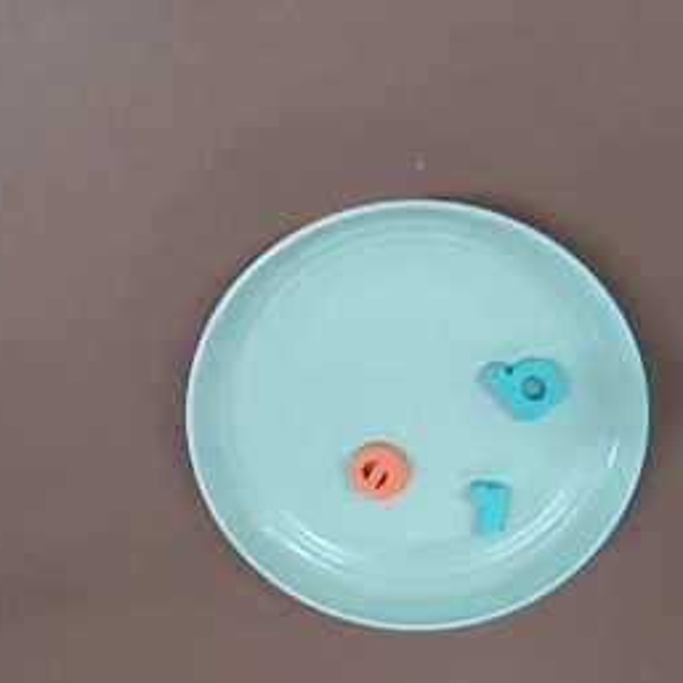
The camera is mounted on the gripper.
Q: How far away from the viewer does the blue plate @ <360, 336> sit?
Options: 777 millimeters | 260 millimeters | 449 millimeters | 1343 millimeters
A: 449 millimeters
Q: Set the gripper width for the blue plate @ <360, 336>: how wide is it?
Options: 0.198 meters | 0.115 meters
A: 0.198 meters
